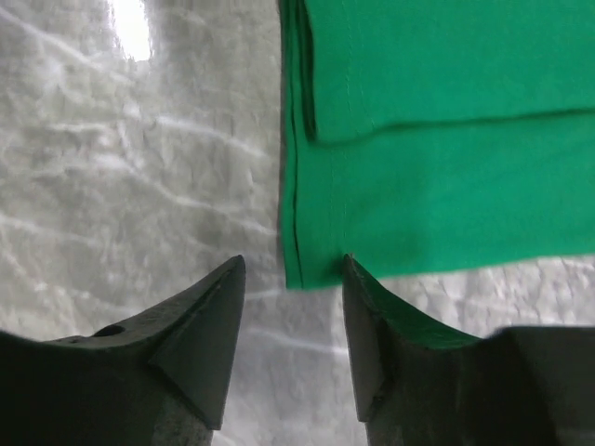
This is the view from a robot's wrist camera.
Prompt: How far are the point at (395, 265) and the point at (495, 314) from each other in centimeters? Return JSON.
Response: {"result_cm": 7.1}

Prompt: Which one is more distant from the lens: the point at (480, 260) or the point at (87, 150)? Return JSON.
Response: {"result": "point at (480, 260)"}

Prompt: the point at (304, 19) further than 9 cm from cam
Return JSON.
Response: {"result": true}

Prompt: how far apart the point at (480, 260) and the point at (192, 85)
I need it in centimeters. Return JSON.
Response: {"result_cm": 15.0}

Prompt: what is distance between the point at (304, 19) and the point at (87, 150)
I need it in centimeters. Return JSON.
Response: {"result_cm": 9.2}

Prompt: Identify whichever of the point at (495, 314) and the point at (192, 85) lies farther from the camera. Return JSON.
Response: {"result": "point at (495, 314)"}

